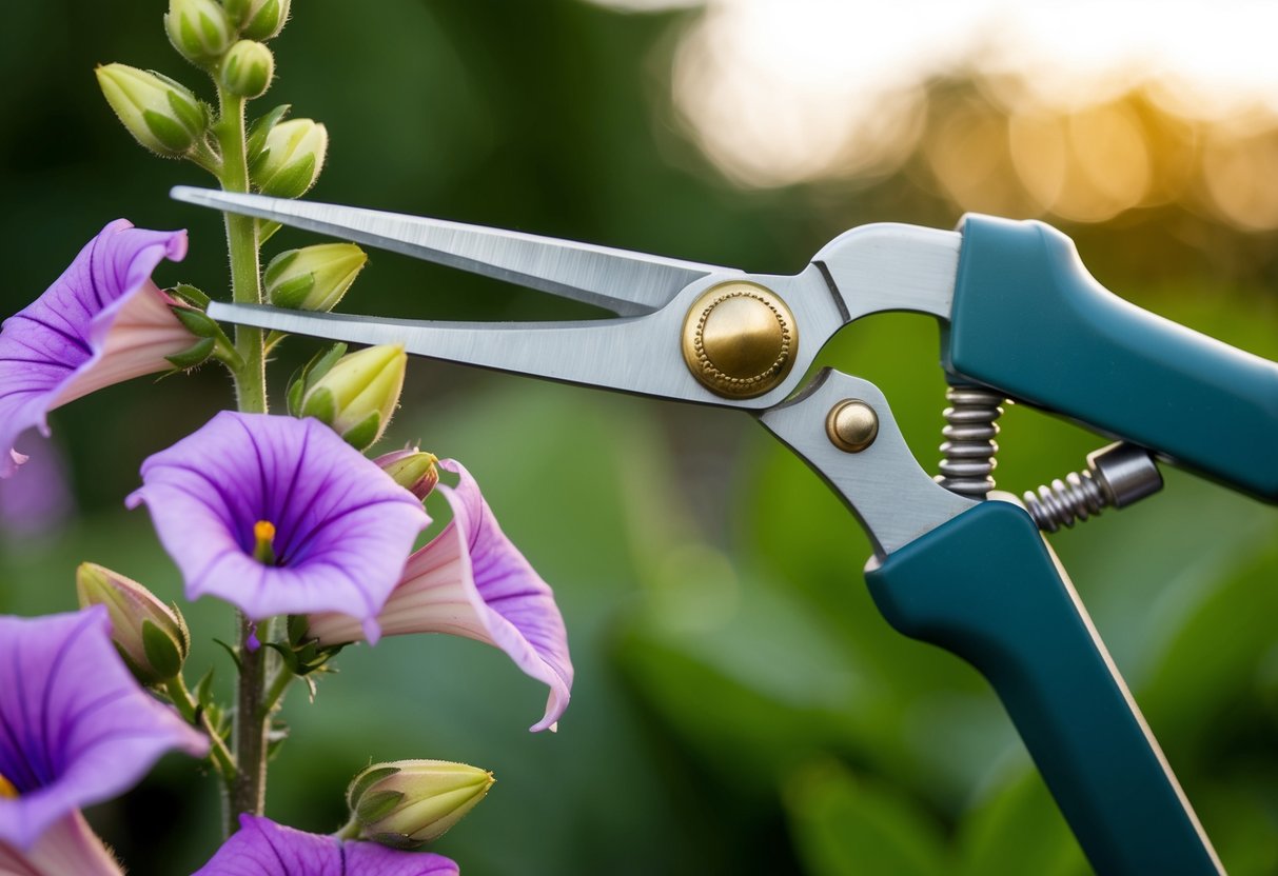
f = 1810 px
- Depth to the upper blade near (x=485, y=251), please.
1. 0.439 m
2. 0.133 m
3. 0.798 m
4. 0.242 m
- 4
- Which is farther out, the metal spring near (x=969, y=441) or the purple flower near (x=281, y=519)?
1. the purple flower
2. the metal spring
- 2
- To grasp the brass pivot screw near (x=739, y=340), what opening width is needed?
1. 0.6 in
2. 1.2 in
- 1
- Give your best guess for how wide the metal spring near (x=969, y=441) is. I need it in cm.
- 0.7 cm
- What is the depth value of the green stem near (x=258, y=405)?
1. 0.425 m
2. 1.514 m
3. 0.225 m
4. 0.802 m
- 3
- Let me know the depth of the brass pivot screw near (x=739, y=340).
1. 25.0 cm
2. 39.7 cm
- 1
